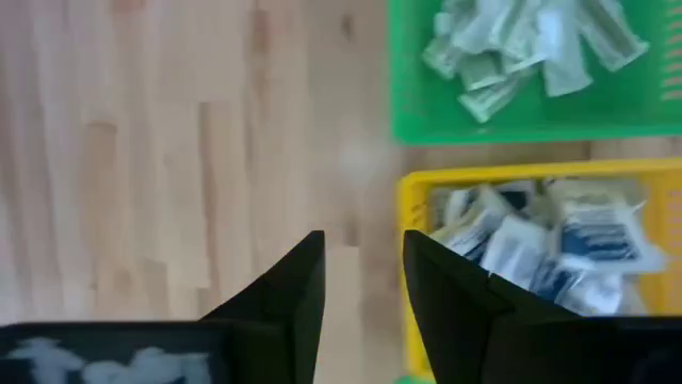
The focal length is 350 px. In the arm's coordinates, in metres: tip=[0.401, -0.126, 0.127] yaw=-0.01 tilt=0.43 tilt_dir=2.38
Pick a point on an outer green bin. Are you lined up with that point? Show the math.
Outer green bin: at (629, 106)
Spot straight below the gripper: (404, 214)
Offset right in the image ≈ 0.116 m
Offset up in the image ≈ 0.059 m
Image right, in the arm's axes = (cos(yaw), sin(yaw)) = (cos(-0.01), sin(-0.01)) = (1.000, -0.010)
Image up, in the arm's axes = (-sin(yaw), cos(yaw)) = (0.010, 1.000)
Move = offset right × image right + offset up × image up = 0.116 × (1.000, -0.010) + 0.059 × (0.010, 1.000) = (0.117, 0.058) m
Goal = tip + move = (0.401, -0.126) + (0.117, 0.058) = (0.518, -0.068) m
Length of the move = √(0.117² + 0.058²) = 0.131 m
Lined up (within 0.02 m)? 0.131 ≥ 0.02, so no
